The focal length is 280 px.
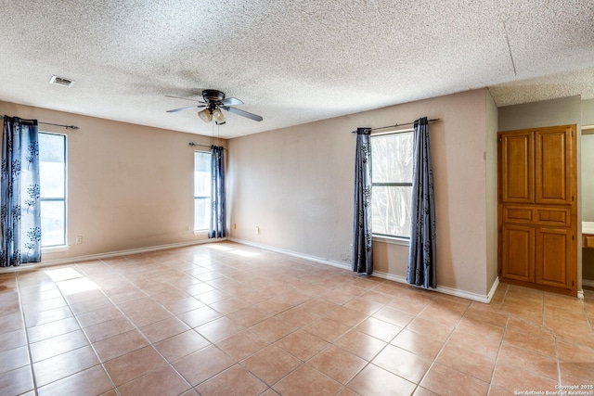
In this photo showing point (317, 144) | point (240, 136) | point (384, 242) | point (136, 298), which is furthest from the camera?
point (240, 136)

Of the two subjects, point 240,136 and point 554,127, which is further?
point 240,136

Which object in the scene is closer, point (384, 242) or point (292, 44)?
point (292, 44)

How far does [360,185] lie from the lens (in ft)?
13.7

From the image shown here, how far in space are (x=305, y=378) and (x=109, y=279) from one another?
132 inches

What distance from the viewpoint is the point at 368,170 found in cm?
415

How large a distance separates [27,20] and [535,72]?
448 cm

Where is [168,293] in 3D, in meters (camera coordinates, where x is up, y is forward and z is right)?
(-1.18, 3.43, -1.59)

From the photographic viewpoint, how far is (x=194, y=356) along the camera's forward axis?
216cm

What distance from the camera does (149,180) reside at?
5656 millimetres

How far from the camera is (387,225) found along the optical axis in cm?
423

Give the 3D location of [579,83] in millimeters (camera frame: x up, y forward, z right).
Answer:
(1281, 3090, 3145)

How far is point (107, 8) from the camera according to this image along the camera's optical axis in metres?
1.88

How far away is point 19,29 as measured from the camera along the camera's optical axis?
214 centimetres

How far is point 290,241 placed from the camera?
5.47 m

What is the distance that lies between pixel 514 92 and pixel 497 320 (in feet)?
8.72

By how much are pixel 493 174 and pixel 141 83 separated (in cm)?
454

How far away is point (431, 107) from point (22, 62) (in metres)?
4.54

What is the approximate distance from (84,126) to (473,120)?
5.97 metres

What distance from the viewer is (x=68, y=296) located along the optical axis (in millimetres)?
3297

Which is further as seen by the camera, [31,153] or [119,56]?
[31,153]

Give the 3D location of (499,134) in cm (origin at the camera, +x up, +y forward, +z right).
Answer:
(90, 389, 284)

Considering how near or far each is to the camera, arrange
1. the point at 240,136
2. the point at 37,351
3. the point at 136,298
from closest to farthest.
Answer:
the point at 37,351 < the point at 136,298 < the point at 240,136
